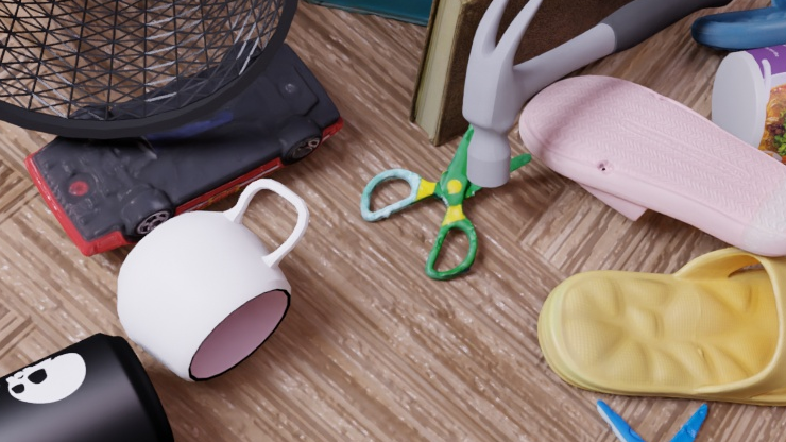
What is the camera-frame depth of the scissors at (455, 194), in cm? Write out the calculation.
Opposite edges: (517, 155), (448, 280)
Real size parallel to the image plane ≈ 9.7 cm
Size in the image = √((517 − 448)² + (280 − 155)²) = 143 px
Focal length ≈ 970 px
Depth = focal length × real size ÷ size in the image = 970 × 9.7 ÷ 143 = 65.8 cm
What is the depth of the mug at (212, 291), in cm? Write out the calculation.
Opposite edges: (143, 349), (297, 194)
Real size parallel to the image plane ≈ 12.4 cm
Size in the image = √((297 − 143)² + (349 − 194)²) = 218 px
Depth = focal length × real size ÷ size in the image = 970 × 12.4 ÷ 218 = 55.2 cm
